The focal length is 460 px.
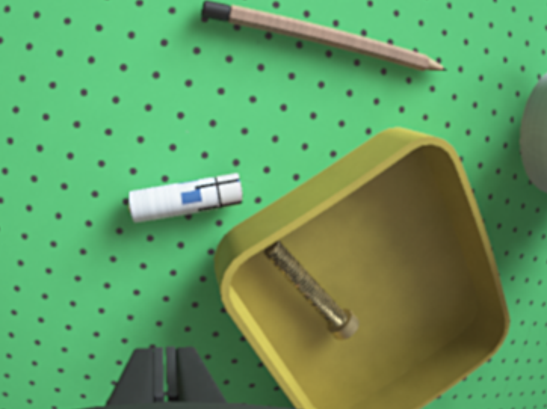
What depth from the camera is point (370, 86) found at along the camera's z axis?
22.0cm

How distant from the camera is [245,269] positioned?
22.8cm

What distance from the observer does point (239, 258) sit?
19.4cm

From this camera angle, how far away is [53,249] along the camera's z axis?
0.21 meters

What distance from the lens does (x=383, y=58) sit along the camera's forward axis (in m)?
0.21

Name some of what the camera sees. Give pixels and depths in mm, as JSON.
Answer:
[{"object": "tray", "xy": [377, 272], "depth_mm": 246}, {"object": "battery", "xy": [185, 198], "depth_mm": 200}, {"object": "bolt", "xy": [313, 292], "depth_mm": 227}, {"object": "pencil", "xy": [318, 35], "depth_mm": 200}]

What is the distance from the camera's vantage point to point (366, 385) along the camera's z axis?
269 millimetres

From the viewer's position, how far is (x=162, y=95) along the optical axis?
0.653 ft

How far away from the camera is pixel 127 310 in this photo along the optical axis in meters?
0.22
